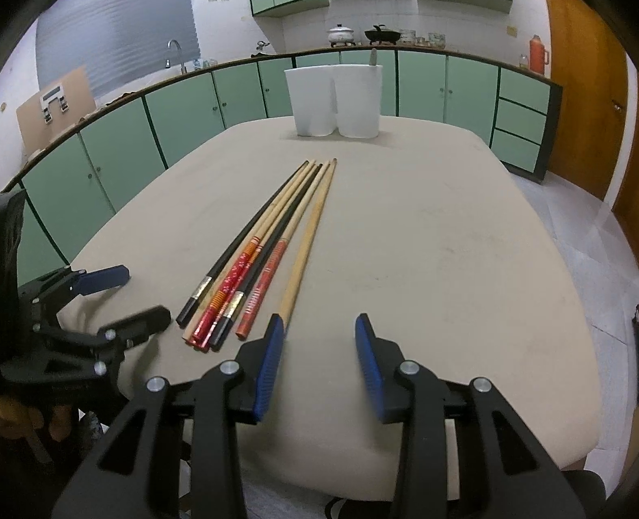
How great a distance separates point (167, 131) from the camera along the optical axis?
1.185 metres

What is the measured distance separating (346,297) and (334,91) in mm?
336

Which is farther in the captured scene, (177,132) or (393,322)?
(177,132)

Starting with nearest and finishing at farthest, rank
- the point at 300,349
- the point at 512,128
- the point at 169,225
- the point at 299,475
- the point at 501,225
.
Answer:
1. the point at 299,475
2. the point at 300,349
3. the point at 501,225
4. the point at 169,225
5. the point at 512,128

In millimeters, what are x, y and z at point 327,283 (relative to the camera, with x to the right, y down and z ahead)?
(5, 16, 164)

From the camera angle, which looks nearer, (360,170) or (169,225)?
(169,225)

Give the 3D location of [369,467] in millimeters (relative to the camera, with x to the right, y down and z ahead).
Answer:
(23, 95, 83)

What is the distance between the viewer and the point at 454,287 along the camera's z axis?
0.150 metres

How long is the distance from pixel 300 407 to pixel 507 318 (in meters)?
0.139

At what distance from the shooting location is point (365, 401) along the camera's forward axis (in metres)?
0.108

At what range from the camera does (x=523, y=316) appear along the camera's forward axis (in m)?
0.124

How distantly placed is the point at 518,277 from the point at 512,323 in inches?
1.79

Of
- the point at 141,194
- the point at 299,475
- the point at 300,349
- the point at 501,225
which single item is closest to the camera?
the point at 299,475

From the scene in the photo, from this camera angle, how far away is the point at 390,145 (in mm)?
332

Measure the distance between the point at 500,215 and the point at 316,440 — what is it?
0.249 metres

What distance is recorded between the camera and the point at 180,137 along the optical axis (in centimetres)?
127.7

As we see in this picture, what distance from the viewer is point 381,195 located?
0.770 feet

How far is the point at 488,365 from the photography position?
0.108 meters

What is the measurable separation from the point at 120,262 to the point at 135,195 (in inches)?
54.93

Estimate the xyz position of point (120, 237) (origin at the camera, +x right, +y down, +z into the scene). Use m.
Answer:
(-0.253, -0.028, 0.241)

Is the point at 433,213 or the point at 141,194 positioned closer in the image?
the point at 433,213

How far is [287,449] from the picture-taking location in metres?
0.093

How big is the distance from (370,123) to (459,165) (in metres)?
0.155
